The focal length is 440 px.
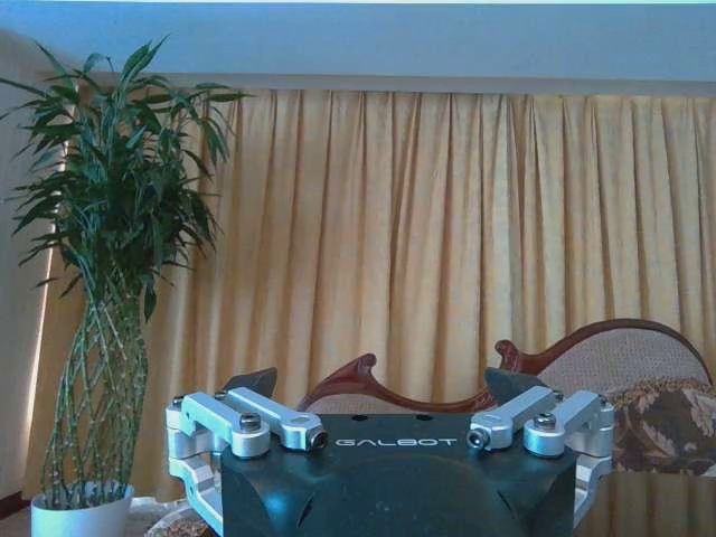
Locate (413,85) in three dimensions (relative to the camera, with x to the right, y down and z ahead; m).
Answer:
(0.298, -1.057, 2.448)

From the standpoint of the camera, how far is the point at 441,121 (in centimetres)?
249.0

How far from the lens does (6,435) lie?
2194 millimetres

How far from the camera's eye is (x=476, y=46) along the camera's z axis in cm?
197.4

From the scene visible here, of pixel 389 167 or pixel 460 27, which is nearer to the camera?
pixel 460 27

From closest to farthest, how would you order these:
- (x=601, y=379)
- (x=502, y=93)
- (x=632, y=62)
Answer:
(x=601, y=379)
(x=632, y=62)
(x=502, y=93)

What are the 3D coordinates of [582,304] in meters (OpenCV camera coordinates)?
(1.195, 0.161, 2.356)

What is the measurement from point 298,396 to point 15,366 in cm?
145.4

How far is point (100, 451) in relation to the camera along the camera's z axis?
1.68 metres

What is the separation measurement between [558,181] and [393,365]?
135.7 cm

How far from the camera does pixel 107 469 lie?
169.8 centimetres

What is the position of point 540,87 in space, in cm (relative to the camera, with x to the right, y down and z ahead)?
(100.4, -103.9, 242.7)

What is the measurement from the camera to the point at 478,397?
1.76 metres

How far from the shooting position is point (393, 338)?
7.659 feet

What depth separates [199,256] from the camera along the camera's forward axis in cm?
241.6

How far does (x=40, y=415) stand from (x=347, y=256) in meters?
1.84

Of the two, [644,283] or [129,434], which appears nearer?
[129,434]

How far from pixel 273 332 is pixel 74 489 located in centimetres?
106.9

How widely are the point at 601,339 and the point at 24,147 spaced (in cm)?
288.3

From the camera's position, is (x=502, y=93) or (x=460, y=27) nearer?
(x=460, y=27)

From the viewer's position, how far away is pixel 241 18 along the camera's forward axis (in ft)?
6.01

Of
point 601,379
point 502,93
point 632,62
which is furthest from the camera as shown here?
point 502,93

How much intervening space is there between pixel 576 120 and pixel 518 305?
44.47 inches
